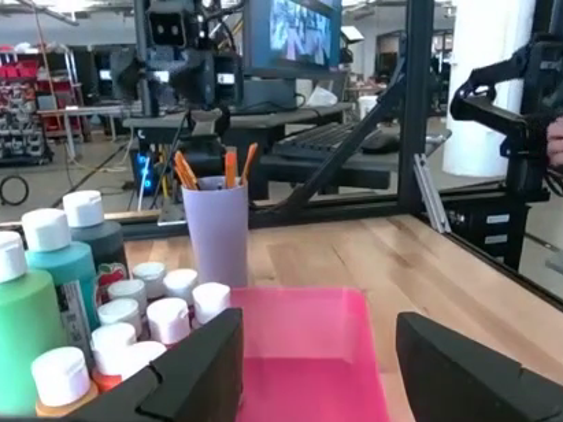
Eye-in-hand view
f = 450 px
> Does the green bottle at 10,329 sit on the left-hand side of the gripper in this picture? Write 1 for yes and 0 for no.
1
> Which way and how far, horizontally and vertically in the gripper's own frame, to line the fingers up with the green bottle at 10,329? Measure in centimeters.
left 15.1; down 6.1
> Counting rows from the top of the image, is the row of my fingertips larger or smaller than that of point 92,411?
smaller
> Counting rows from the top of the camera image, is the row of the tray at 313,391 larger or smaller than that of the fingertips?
larger
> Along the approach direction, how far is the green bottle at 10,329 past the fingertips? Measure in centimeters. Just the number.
10.3
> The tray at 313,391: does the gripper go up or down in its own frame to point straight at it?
down
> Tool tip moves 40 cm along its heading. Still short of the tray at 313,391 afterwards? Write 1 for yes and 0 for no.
0
